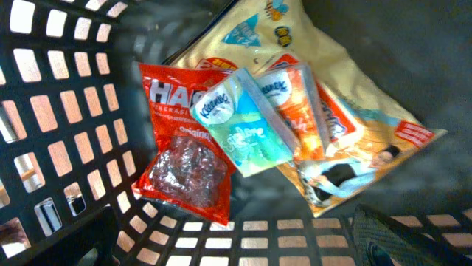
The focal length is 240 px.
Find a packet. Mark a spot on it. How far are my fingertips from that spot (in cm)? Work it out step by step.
Where the fingertips would meet: pixel (234, 218), depth: about 9.5 cm
Packet: pixel (233, 111), depth: about 17.5 cm
Ahead = object depth - fingertip depth = 17.5 - 9.5 = 8.0 cm
Right of the fingertips: about -0.1 cm
Down from the fingertips: about -5.0 cm
Straight-line distance = sqrt(ahead^2 + right^2 + down^2) = sqrt(8.0^2 + (-0.1)^2 + (-5.0)^2) = 9.4 cm
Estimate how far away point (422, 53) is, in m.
0.207
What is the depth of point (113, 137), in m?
0.232
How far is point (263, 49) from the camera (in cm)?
18.8
